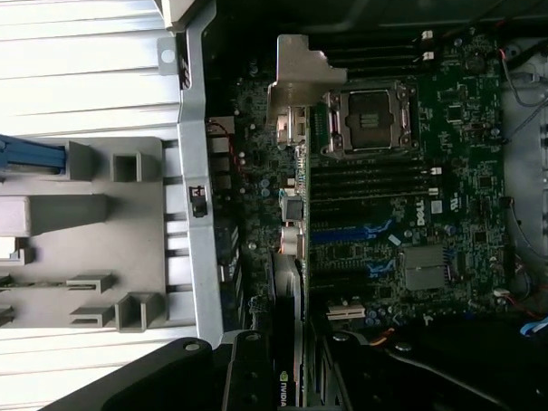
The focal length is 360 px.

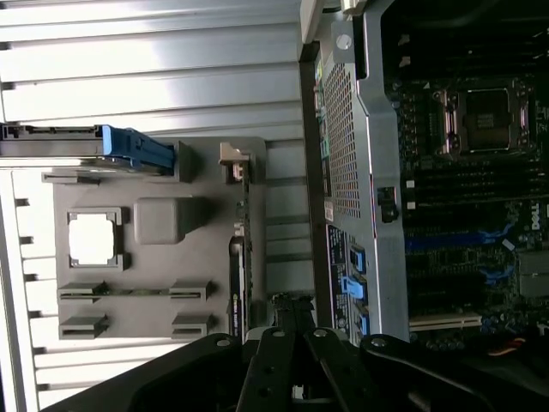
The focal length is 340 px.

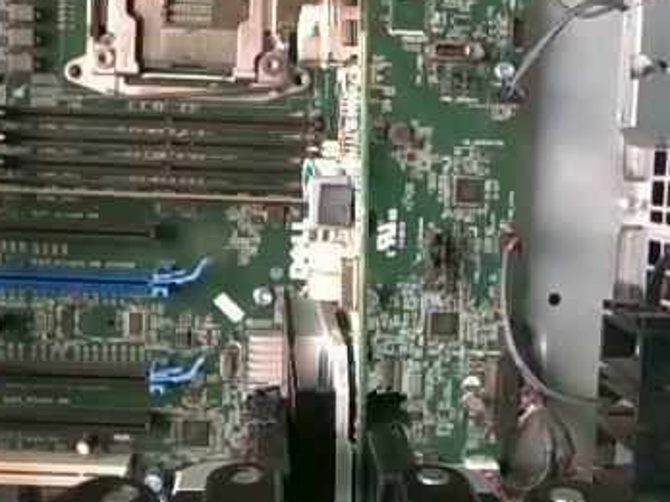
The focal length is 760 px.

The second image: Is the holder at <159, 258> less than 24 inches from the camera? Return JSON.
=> {"answer": true}
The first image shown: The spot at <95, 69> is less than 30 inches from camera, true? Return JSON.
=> {"answer": true}
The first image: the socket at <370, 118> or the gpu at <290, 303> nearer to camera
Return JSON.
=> {"answer": "gpu"}
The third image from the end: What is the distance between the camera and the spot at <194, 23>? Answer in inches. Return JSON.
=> {"answer_in": 9.1}
